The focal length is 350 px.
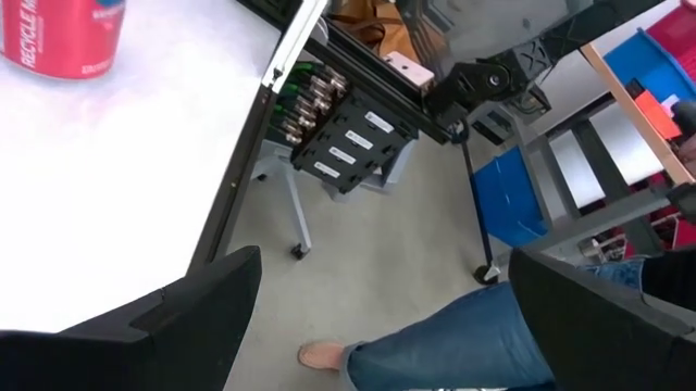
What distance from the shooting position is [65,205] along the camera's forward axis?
0.199 metres

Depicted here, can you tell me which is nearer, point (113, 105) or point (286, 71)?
point (113, 105)

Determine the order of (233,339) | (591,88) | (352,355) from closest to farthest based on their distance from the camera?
(233,339)
(352,355)
(591,88)

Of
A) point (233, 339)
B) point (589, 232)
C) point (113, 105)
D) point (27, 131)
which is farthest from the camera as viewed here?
point (589, 232)

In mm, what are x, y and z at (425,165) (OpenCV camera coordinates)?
(468, -211, 2213)

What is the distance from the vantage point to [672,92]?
1.720m

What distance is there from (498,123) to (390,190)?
2190 millimetres

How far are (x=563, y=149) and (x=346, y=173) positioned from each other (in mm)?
2508

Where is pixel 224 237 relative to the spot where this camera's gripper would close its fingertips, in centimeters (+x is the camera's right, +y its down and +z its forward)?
(-10.0, 0.8, 13.9)

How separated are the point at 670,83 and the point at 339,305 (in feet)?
6.268

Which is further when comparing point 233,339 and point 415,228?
point 415,228

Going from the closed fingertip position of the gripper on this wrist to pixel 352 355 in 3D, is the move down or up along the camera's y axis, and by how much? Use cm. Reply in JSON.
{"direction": "down", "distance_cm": 44.5}

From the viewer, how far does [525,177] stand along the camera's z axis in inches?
89.14

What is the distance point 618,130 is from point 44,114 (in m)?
2.888

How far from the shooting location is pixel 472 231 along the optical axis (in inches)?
85.96

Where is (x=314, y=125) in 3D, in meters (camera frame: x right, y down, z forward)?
(-0.055, -0.112, 0.534)

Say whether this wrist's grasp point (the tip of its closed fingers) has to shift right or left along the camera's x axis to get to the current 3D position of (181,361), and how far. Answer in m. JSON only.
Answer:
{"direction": "left", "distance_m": 0.043}

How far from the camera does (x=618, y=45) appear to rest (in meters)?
2.077

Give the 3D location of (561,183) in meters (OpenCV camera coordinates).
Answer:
(1.428, -0.110, 2.372)

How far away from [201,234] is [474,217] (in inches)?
87.90

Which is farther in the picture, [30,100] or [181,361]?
[30,100]

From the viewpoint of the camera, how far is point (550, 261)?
0.091m

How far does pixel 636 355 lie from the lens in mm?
64

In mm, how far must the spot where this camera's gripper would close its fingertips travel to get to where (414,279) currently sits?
1591

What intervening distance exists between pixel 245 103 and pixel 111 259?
0.180m

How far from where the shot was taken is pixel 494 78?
450 mm

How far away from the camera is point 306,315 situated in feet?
3.916
